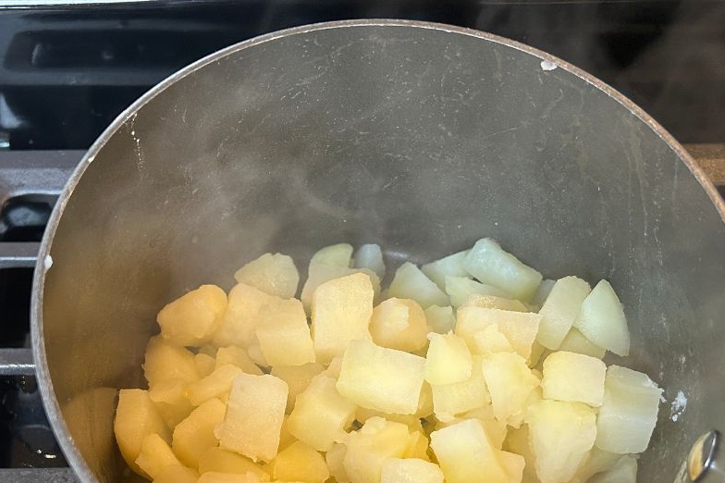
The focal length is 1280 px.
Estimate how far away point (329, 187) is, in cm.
45.0
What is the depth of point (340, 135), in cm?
43.0
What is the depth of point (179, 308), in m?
0.430
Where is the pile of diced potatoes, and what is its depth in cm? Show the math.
Pixel: (392, 442)
Edge pixels: (115, 431), (644, 446)
Apparent span = √((644 - 115)² + (446 - 431)²) = 529 px
Actual span ≈ 16.7 cm
Distance = focal length × actual span / apparent span = 1280 × 16.7 / 529 = 40.4 cm
